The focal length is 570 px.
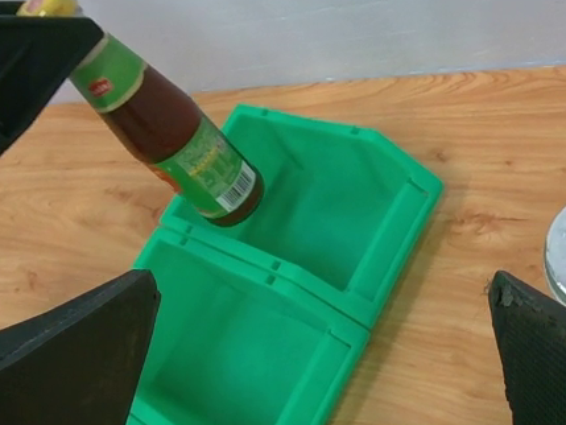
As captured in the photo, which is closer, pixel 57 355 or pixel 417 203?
pixel 57 355

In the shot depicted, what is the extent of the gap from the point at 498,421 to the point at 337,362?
10.7 cm

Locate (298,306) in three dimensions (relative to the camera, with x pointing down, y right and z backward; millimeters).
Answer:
(62, 11, -375)

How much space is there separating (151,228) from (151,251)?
0.443 ft

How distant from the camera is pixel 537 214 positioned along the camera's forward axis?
39.1 cm

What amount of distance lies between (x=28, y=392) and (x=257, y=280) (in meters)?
0.29

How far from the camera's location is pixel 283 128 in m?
0.46

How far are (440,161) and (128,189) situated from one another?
0.34m

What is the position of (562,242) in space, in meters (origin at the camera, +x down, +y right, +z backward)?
(0.012, 0.117, -0.226)

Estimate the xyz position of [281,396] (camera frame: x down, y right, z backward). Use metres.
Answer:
(0.134, 0.000, -0.416)

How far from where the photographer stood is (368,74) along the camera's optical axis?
0.53 metres

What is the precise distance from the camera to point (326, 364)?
1.215 ft

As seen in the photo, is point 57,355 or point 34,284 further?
point 34,284

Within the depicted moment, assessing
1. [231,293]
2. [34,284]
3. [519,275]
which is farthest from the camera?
[34,284]

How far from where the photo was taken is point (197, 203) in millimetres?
399

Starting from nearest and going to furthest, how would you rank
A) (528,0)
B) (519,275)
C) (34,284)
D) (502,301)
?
(502,301) < (519,275) < (528,0) < (34,284)

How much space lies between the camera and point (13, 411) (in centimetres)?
9.3

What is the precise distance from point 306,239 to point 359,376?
0.13 meters

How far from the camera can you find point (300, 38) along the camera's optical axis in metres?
0.52

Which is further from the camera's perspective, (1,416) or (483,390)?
(483,390)

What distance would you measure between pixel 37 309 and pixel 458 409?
0.43m

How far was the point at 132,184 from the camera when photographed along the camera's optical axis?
2.051ft

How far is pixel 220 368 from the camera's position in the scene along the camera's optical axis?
1.494 ft
